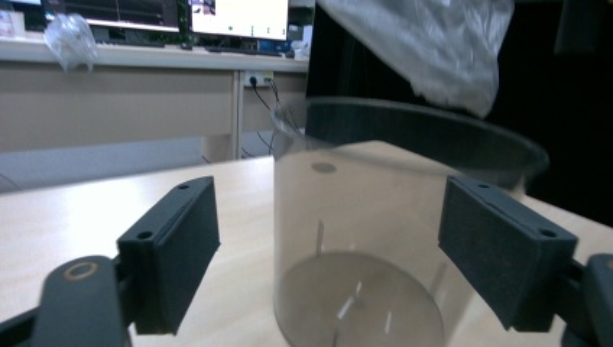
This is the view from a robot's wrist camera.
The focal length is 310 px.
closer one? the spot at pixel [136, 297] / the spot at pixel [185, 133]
spot at pixel [136, 297]
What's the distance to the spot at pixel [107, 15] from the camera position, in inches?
61.5
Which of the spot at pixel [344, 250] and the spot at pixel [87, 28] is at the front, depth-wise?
spot at pixel [344, 250]
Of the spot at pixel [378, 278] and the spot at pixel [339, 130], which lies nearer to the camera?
spot at pixel [378, 278]
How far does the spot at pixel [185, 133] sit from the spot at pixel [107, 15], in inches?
27.4
